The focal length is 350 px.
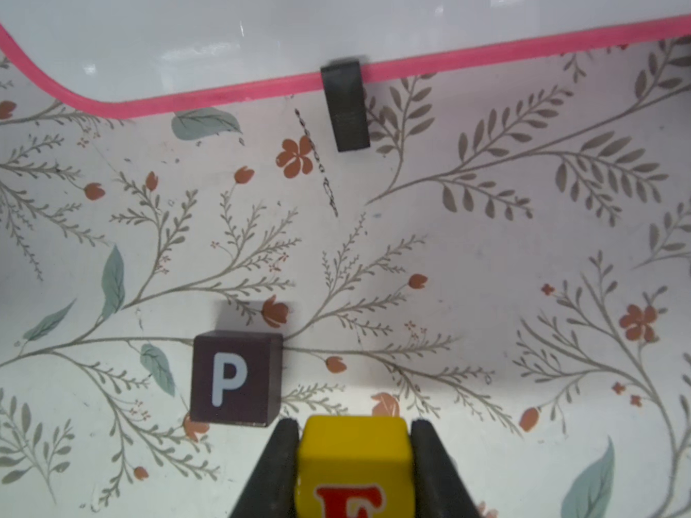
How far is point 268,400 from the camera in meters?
0.128

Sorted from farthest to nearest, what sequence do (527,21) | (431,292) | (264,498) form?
(431,292) > (527,21) > (264,498)

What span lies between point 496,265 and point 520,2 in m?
0.081

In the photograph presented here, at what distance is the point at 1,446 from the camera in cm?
15.9

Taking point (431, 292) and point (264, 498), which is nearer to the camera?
point (264, 498)

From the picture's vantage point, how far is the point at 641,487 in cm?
12.2

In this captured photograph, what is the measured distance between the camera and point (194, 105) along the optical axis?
0.421 ft

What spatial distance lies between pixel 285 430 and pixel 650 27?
159mm

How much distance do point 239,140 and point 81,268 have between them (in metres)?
0.089

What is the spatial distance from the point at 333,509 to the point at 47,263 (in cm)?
16.0

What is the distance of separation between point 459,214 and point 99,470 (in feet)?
0.589

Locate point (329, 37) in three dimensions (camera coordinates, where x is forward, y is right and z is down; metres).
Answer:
(0.110, -0.005, -0.067)

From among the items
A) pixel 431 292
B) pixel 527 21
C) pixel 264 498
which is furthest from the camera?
pixel 431 292

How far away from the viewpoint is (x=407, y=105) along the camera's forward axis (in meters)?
0.140

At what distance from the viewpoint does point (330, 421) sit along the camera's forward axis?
0.101m

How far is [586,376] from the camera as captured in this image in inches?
4.97

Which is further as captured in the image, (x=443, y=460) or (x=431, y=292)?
(x=431, y=292)

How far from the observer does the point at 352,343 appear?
0.139 metres

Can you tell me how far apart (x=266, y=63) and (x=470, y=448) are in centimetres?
14.8

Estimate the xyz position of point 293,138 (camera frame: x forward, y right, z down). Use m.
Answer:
(0.146, -0.022, -0.048)

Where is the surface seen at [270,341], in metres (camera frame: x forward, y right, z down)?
(0.130, -0.027, 0.028)

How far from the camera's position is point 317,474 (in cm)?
8.6

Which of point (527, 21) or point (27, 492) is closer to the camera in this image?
point (527, 21)
